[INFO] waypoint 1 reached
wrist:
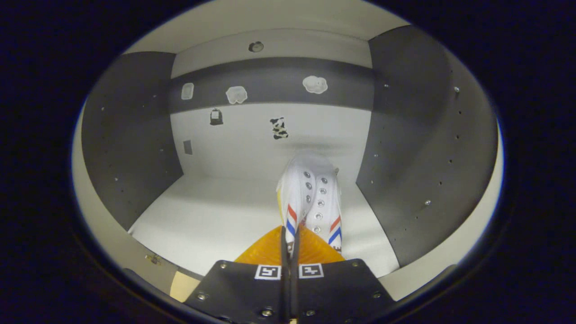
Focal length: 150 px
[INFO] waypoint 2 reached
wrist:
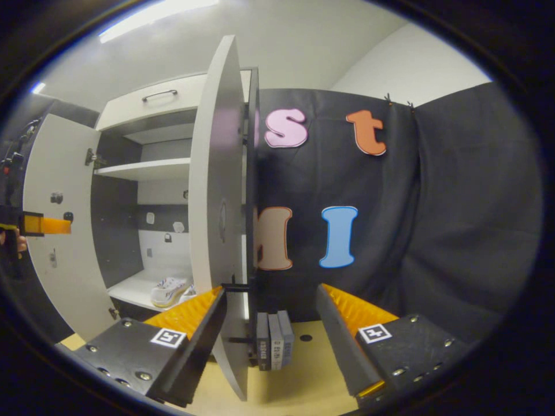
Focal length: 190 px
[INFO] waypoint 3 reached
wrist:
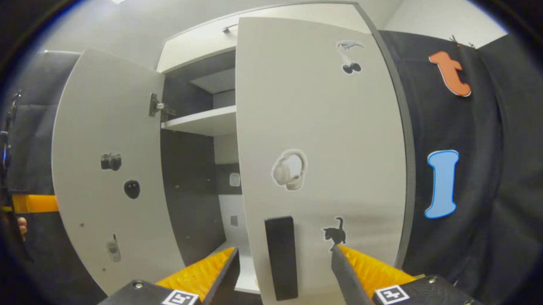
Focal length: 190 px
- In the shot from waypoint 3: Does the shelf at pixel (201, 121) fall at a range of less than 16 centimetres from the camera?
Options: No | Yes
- No
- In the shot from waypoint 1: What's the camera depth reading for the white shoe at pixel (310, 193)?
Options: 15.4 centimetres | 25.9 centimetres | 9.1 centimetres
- 15.4 centimetres
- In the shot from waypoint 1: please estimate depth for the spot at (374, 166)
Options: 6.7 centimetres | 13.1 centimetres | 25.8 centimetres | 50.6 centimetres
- 25.8 centimetres
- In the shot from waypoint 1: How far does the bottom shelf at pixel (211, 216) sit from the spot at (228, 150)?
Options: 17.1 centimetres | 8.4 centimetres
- 17.1 centimetres
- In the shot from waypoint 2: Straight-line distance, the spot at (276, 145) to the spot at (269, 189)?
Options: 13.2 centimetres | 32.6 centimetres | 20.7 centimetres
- 20.7 centimetres
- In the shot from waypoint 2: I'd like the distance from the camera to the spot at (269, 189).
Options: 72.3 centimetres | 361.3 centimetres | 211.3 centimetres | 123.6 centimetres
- 72.3 centimetres
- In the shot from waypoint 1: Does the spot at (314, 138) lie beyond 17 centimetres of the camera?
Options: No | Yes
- Yes
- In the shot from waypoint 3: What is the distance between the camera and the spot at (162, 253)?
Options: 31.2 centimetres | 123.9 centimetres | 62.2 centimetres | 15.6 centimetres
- 31.2 centimetres
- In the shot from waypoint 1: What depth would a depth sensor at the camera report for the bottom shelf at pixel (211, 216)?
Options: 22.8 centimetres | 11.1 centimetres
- 22.8 centimetres
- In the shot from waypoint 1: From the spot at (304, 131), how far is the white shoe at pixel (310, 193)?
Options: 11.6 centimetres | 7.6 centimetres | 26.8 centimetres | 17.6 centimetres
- 17.6 centimetres
